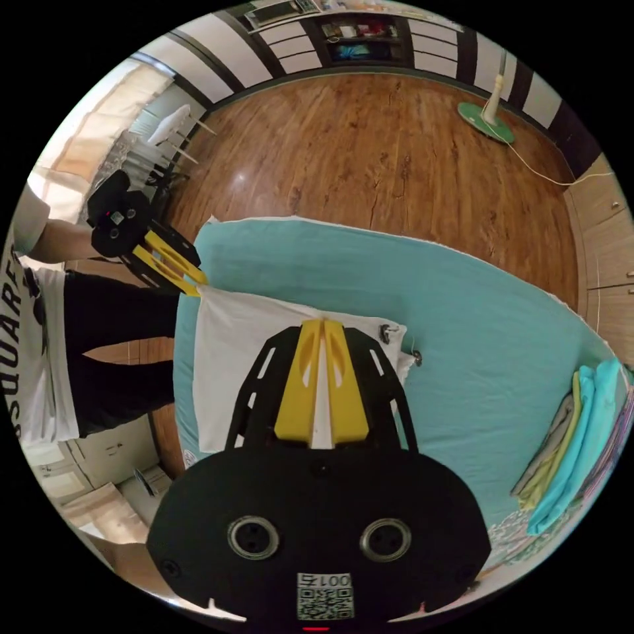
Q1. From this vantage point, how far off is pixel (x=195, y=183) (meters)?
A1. 1.197 meters

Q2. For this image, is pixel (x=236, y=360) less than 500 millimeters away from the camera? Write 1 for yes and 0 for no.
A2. 1

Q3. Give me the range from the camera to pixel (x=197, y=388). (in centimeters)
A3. 28.9 centimeters

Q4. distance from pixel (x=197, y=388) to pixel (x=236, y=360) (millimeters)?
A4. 123 millimeters

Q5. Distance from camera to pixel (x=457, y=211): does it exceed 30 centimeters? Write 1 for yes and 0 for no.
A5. 1

